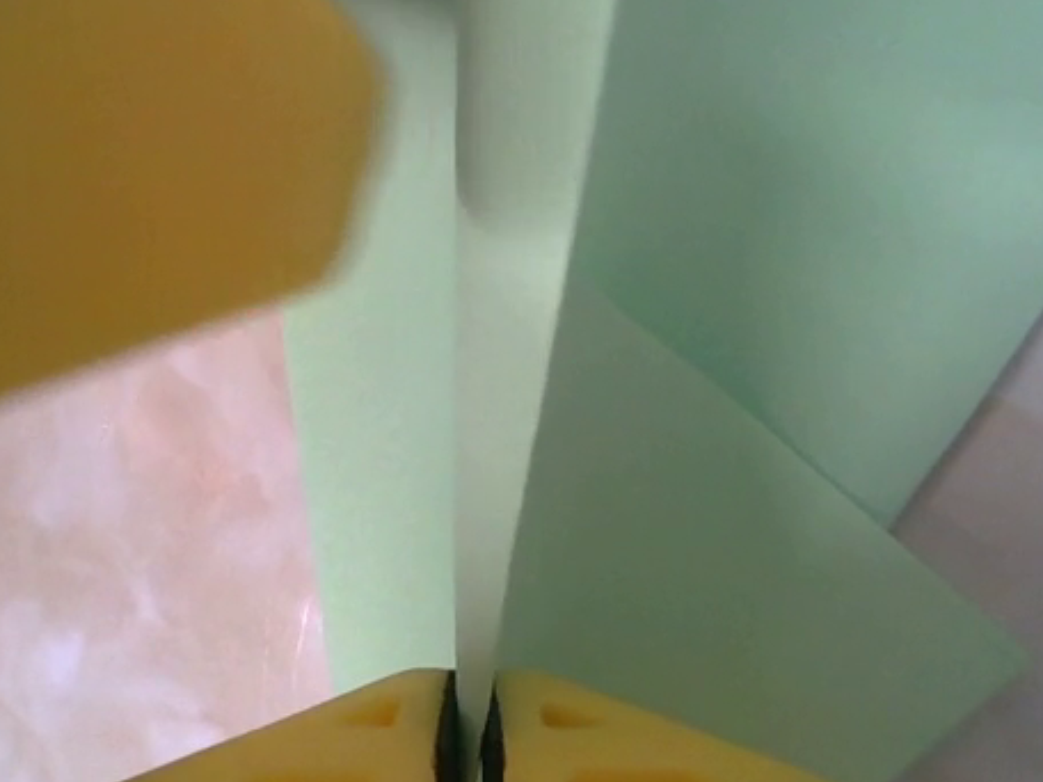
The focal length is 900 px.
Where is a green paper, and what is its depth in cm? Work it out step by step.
Position in the image: (698, 579)
Endpoints: (534, 465), (908, 762)
Size in the image = √((908 − 534)² + (762 − 465)²) = 478 px
Actual size ≈ 4.6 cm
Distance from the camera = focal length × actual size / size in the image = 900 × 4.6 / 478 = 8.7 cm
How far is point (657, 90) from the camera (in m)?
0.095
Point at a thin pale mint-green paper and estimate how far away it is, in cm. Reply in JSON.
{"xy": [906, 53], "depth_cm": 8.3}
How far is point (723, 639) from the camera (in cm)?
9.0
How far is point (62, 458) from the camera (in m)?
0.147
